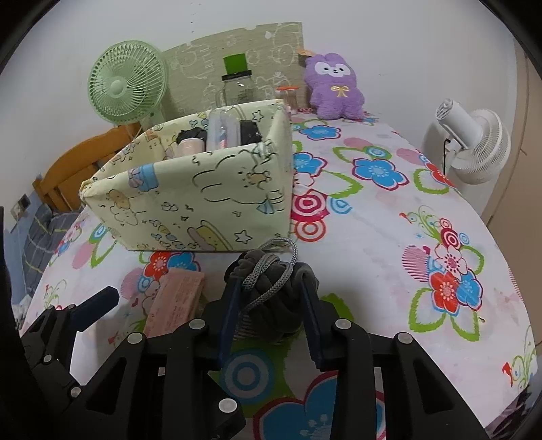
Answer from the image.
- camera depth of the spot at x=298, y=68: 44.9 cm
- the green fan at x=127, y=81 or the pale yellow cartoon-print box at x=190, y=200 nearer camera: the pale yellow cartoon-print box
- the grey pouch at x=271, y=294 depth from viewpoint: 11.3 cm
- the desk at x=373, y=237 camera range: 17.4 cm
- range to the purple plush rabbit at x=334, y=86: 38.1 cm
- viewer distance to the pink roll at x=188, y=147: 19.3 cm
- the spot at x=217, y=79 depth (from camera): 47.1 cm
